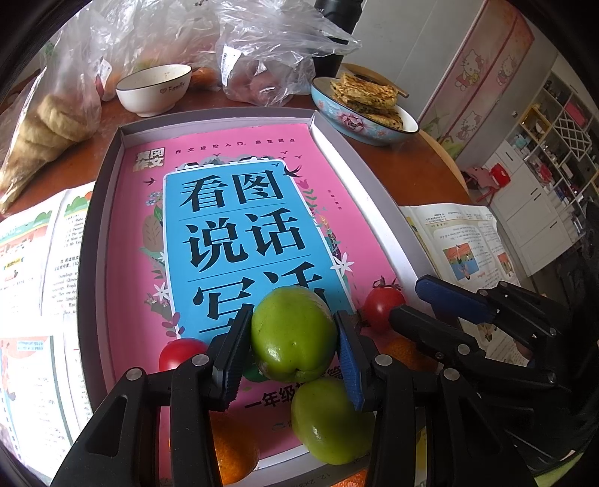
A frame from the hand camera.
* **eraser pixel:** no eraser visible
* **pixel of the pink book:** (239, 209)
* **the grey box lid at (352, 180) camera distance (cm):** 21
* **the point at (459, 90) camera depth (cm):** 100
